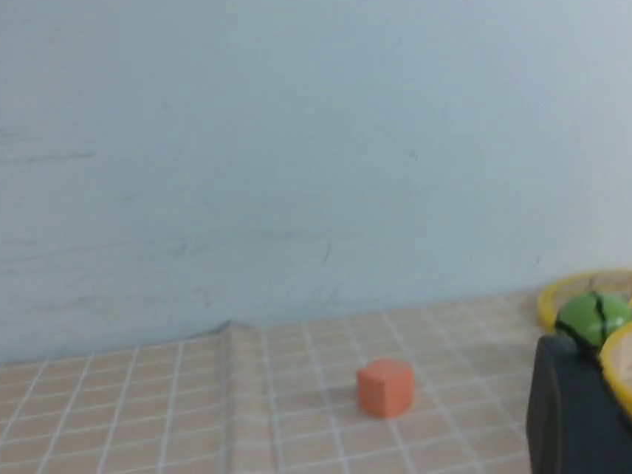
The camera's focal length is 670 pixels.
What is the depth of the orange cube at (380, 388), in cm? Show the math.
Actual size ≈ 4.2 cm
Endpoints: (356, 388), (413, 388)
Size in the image = 413 - 356 = 57 px
Distance from the camera = focal length × actual size / size in the image = 670 × 4.2 / 57 = 49.4 cm
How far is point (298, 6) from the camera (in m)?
0.581
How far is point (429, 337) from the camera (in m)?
0.612
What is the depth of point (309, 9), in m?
0.584
